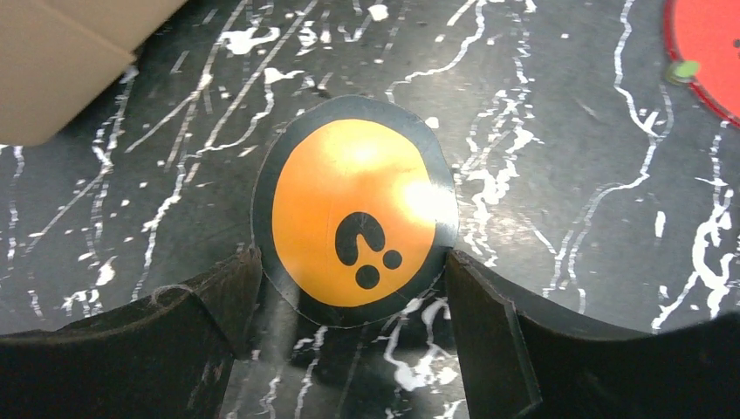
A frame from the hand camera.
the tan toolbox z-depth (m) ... 0.115
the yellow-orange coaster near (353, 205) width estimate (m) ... 0.082
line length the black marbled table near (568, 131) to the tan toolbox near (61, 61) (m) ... 0.179
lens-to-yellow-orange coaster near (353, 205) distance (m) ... 0.148
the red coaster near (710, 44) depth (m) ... 0.149
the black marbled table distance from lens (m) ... 0.152
